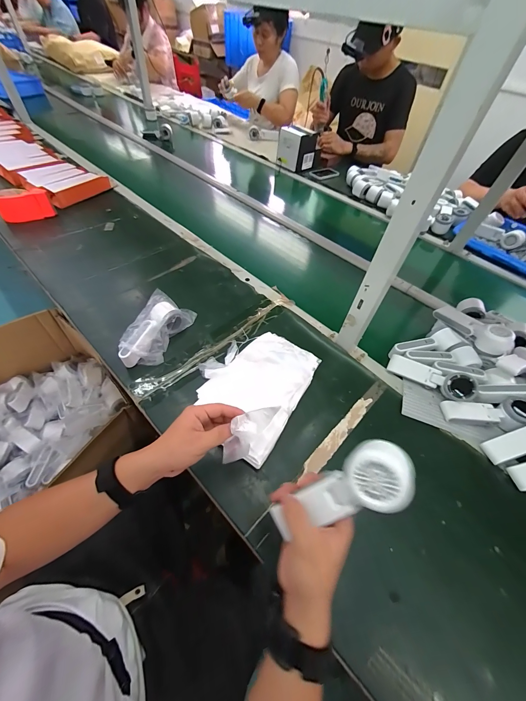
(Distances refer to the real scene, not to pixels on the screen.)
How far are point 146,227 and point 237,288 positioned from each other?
1.378ft

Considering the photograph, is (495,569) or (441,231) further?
(441,231)

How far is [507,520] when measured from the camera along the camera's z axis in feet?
1.468

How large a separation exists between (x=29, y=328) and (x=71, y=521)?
67.5 cm

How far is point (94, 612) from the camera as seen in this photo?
1.337ft

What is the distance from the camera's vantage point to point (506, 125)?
1353mm

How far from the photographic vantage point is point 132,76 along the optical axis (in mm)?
1979

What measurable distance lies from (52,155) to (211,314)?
3.467 feet

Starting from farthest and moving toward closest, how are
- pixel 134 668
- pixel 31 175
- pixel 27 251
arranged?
pixel 31 175
pixel 27 251
pixel 134 668

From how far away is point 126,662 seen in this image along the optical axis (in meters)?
0.384

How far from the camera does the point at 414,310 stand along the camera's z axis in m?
1.127

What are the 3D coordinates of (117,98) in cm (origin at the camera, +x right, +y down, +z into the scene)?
(-98.8, -171.3, 185.0)

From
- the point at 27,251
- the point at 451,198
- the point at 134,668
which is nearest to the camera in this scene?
the point at 134,668

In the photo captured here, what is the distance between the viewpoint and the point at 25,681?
248mm

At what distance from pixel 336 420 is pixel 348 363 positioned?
137 millimetres

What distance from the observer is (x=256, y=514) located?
431 millimetres

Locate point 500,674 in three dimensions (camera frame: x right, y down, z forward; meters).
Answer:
(0.310, 0.423, 0.356)

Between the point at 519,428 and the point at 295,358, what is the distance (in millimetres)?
437

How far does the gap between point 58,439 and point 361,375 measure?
0.779 meters

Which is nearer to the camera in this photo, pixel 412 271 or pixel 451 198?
pixel 412 271

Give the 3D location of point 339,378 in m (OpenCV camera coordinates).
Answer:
(0.164, 0.060, 0.586)

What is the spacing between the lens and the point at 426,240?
100.7 centimetres
